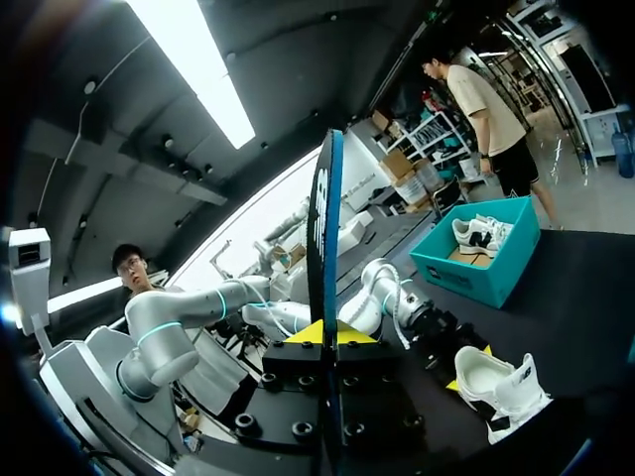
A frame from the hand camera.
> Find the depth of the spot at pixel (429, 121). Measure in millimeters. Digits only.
2738
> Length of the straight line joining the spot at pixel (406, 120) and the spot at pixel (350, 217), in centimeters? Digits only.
224.0
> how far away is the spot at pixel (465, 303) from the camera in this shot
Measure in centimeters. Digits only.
48.7
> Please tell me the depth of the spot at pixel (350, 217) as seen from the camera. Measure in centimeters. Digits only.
414.7
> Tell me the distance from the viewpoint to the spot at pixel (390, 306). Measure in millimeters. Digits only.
444
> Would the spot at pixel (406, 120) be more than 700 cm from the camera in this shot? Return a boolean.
False
